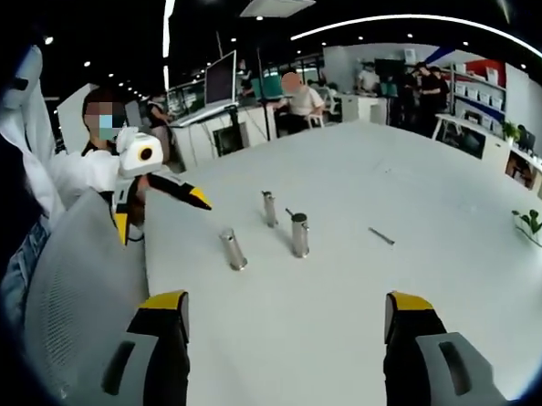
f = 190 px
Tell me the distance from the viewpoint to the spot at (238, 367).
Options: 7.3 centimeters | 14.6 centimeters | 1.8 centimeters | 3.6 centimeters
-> 14.6 centimeters
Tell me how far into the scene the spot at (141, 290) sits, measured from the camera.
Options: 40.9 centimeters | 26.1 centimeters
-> 26.1 centimeters
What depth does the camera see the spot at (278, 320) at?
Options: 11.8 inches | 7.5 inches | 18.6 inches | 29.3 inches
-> 7.5 inches
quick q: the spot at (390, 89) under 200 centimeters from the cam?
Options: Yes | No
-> No
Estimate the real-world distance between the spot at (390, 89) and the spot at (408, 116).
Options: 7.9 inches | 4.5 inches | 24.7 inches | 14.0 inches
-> 24.7 inches
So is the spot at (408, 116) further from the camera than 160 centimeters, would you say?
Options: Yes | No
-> Yes
